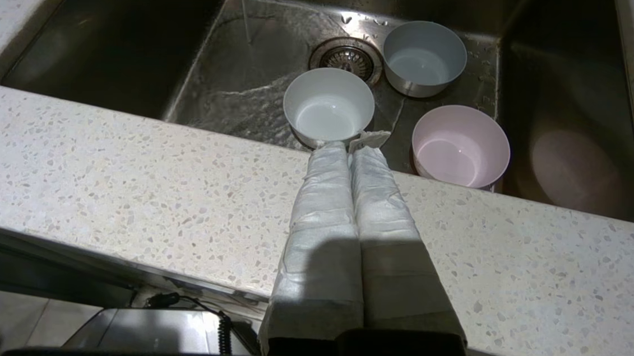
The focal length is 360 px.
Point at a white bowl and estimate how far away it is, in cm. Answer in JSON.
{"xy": [328, 106], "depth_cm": 53.5}
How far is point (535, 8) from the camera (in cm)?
50.1
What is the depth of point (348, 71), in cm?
57.0
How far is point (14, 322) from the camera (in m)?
1.040
